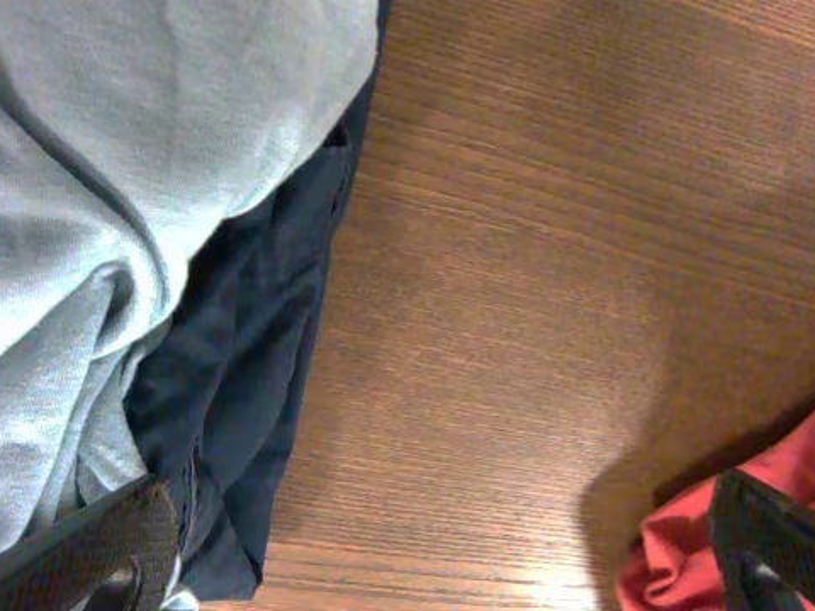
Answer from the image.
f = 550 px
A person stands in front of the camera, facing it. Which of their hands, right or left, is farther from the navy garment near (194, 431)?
left
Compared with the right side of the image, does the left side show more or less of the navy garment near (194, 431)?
more
